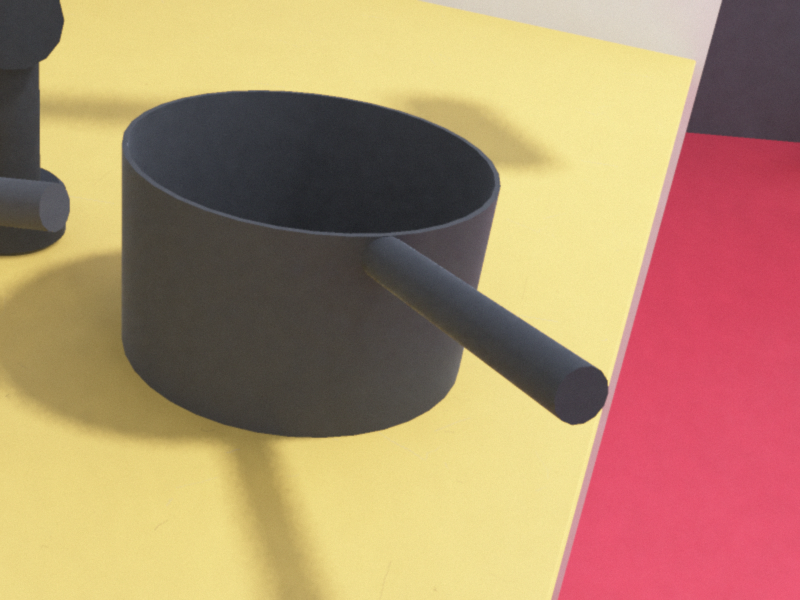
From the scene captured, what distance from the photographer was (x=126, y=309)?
60.2cm

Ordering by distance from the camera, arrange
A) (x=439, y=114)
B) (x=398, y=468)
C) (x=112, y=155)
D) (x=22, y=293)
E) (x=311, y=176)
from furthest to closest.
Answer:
(x=439, y=114)
(x=112, y=155)
(x=311, y=176)
(x=22, y=293)
(x=398, y=468)

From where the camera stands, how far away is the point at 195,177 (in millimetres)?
679

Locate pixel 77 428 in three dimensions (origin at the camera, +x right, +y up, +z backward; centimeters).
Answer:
(-15.7, -6.3, -55.5)

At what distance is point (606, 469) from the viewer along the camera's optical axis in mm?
2097

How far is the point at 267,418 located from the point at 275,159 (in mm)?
200

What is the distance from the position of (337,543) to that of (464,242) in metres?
0.16

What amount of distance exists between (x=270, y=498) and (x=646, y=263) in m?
1.04

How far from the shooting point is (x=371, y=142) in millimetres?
697

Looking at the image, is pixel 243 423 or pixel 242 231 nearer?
pixel 242 231

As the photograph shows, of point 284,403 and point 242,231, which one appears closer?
point 242,231

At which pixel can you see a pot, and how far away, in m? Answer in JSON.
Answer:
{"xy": [314, 295], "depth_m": 0.533}

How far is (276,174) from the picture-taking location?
709mm

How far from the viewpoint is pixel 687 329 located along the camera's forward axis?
263.9 cm

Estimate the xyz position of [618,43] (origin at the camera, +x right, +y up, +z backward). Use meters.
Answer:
(0.265, 0.311, -1.378)

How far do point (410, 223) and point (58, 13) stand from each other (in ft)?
0.78

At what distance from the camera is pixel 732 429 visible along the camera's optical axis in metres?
2.28

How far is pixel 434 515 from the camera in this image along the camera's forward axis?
0.54 m
